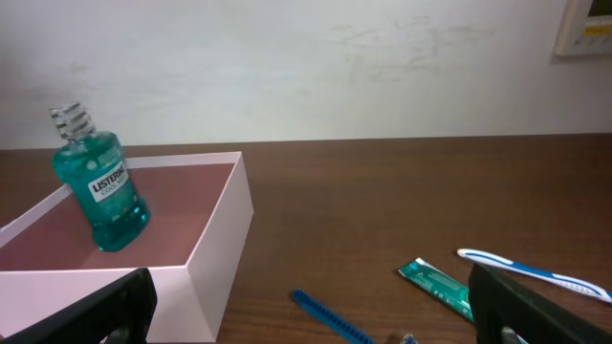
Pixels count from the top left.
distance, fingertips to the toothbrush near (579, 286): 12.3 inches
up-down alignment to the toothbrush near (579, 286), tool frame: down 5.4 inches
